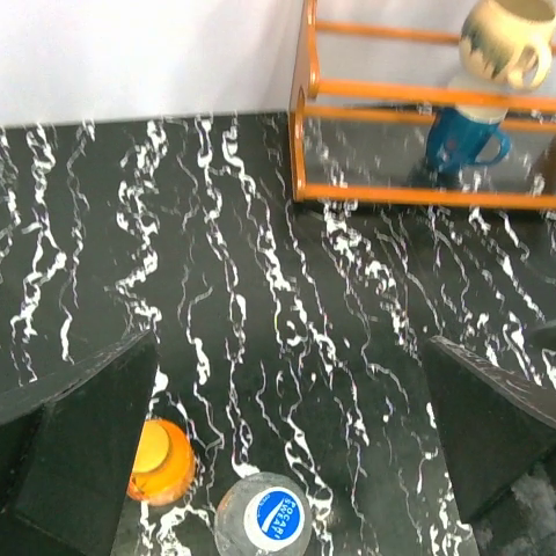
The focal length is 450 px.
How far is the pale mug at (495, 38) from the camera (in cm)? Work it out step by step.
True size ≈ 10.2 cm
Edges: (461, 33), (549, 46)
Size in pixels = √((549 − 461)² + (46 − 33)²) = 89 px
Depth = focal length × true size ÷ size in pixels = 450 × 10.2 ÷ 89 = 51.6 cm
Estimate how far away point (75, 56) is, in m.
0.58
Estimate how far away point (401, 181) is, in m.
0.68
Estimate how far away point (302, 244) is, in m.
0.60
